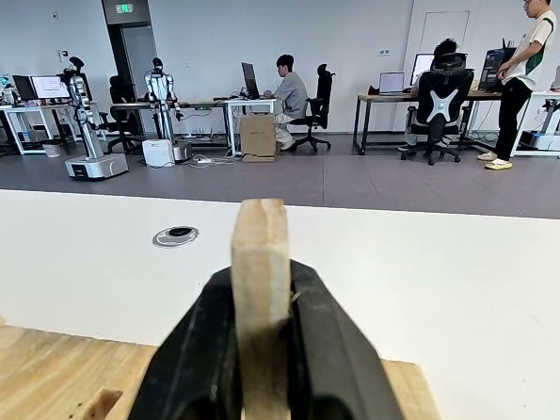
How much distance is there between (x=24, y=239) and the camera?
38.2cm

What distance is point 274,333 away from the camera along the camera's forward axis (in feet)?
0.21

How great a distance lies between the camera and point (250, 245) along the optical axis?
0.06m

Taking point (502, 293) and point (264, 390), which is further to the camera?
point (502, 293)

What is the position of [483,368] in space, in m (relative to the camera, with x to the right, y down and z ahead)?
(0.142, 0.111, 0.193)

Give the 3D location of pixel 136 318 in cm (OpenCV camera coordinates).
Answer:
(-12.8, 9.6, 24.2)

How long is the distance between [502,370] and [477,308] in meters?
0.06

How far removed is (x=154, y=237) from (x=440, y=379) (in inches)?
13.50

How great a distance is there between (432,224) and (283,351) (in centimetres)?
37.7

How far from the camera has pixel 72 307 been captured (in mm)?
258

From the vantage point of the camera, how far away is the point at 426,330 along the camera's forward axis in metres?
0.23

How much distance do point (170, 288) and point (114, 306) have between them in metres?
0.05

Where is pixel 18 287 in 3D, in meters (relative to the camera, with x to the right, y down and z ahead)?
(-0.278, 0.082, 0.288)

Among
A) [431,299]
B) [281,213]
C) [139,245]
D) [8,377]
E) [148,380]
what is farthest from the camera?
[139,245]

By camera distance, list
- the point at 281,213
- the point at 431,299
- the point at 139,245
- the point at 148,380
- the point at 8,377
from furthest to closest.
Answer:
the point at 139,245, the point at 431,299, the point at 8,377, the point at 281,213, the point at 148,380

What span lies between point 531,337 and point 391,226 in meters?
0.19

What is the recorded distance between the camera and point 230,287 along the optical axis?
0.233ft

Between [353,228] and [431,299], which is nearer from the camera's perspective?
[431,299]

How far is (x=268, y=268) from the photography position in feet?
0.20

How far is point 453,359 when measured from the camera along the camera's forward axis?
201 mm

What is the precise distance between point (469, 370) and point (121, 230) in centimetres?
41.7

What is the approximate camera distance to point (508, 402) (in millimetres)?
170

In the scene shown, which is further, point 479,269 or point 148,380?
point 479,269
